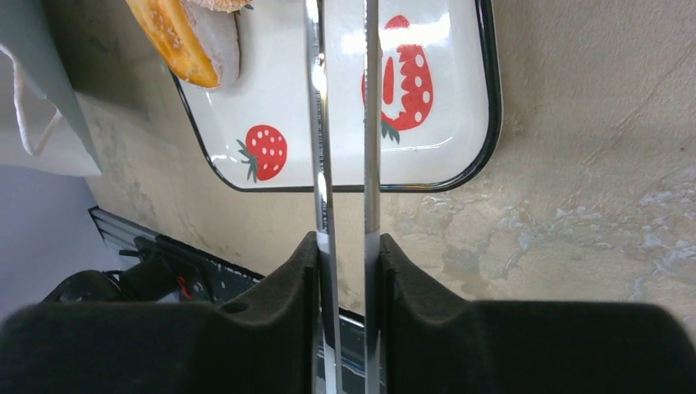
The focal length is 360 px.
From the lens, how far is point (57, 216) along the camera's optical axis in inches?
25.65

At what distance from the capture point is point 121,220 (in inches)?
24.21

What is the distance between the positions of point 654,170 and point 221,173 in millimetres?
305

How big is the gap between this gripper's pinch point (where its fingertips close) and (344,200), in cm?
12.1

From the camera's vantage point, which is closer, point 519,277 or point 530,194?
point 530,194

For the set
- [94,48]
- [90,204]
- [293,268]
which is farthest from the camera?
[90,204]

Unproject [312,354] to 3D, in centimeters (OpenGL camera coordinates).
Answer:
(-1.2, -4.2, -9.7)

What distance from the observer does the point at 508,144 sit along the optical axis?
0.181 metres

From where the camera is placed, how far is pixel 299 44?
0.228 m

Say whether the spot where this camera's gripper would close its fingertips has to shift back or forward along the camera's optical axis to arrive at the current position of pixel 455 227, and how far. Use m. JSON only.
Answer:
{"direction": "forward", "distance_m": 0.073}

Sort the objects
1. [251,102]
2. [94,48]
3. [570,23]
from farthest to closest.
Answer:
1. [94,48]
2. [251,102]
3. [570,23]

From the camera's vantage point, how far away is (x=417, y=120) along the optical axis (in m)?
0.201

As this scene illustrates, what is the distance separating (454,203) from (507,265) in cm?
4.9

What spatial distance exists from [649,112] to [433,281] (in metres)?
0.126

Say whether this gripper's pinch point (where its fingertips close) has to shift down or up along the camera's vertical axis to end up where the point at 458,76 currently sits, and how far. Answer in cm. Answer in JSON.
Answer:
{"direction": "up", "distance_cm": 7.8}

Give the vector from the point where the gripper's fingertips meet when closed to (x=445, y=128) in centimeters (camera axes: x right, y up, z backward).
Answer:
(5.1, 5.6, -4.3)

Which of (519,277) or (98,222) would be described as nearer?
(519,277)

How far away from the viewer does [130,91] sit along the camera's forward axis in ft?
1.289

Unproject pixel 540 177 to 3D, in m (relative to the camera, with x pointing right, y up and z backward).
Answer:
(0.095, 0.012, -0.179)

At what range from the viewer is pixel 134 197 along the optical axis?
1.746ft

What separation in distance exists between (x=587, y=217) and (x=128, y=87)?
45.0 centimetres

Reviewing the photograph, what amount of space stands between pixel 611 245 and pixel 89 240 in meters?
0.844

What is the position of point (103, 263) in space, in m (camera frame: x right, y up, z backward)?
(-0.523, -0.127, -0.727)

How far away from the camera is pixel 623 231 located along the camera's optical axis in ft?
0.550

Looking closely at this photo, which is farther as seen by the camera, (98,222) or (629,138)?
(98,222)

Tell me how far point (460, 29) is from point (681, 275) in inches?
6.06

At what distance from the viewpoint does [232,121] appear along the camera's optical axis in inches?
11.91
